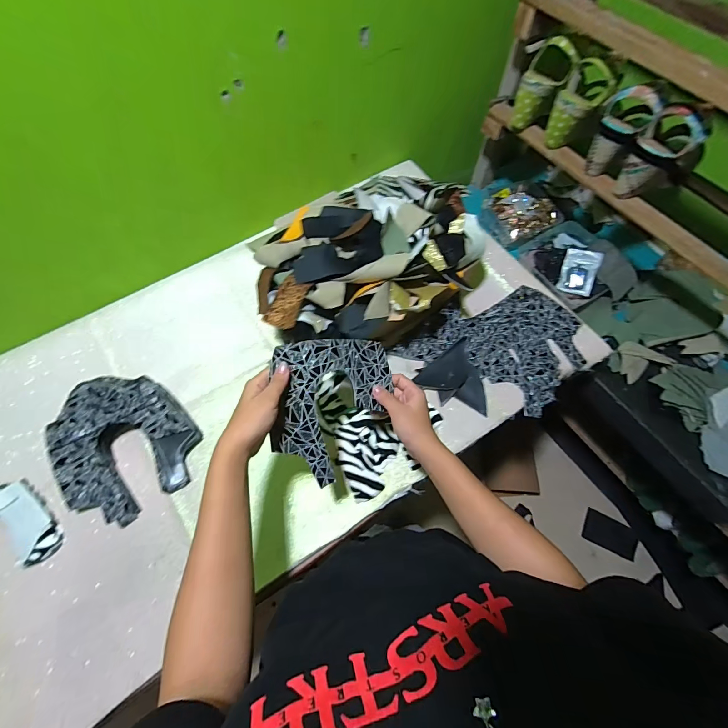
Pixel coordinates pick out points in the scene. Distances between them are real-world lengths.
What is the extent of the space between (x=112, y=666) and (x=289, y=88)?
0.883 m

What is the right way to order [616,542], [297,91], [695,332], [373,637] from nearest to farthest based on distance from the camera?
1. [373,637]
2. [297,91]
3. [695,332]
4. [616,542]

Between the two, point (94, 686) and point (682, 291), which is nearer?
point (94, 686)

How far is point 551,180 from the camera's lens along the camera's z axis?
101.5 centimetres

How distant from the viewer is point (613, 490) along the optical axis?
1226mm

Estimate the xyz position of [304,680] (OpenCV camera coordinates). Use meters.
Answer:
(-0.031, 0.167, 0.189)

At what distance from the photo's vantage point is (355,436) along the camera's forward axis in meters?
0.587

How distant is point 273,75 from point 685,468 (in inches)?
40.06

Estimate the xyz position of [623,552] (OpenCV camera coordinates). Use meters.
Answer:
(0.876, 0.637, 1.208)

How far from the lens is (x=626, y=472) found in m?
1.045

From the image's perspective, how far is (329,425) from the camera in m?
0.594

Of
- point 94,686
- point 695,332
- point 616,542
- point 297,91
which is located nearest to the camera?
point 94,686

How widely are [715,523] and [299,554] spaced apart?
31.54 inches

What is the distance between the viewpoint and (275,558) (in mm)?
521

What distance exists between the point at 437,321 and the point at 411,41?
1.652ft

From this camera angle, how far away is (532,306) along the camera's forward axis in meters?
0.683

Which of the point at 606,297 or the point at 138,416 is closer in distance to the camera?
the point at 138,416

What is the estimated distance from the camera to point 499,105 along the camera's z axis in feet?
2.498

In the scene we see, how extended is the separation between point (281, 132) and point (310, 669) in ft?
2.432

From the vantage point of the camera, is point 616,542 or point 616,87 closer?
point 616,87

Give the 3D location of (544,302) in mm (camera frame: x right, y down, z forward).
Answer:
(344, -117, 682)

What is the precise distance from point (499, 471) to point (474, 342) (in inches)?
31.31

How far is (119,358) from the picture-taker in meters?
0.675
